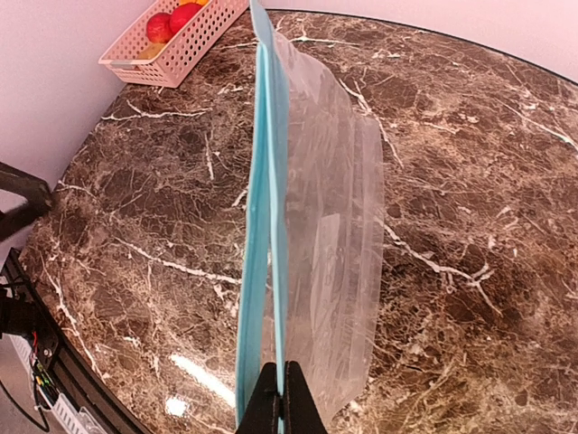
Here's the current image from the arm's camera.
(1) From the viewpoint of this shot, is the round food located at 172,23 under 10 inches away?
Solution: no
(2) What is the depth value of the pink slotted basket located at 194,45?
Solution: 19.4 inches
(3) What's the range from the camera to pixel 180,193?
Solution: 16.1 inches
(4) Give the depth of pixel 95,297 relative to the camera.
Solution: 15.2 inches
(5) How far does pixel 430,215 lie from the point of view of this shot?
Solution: 12.1 inches
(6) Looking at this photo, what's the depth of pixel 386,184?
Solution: 13.1 inches
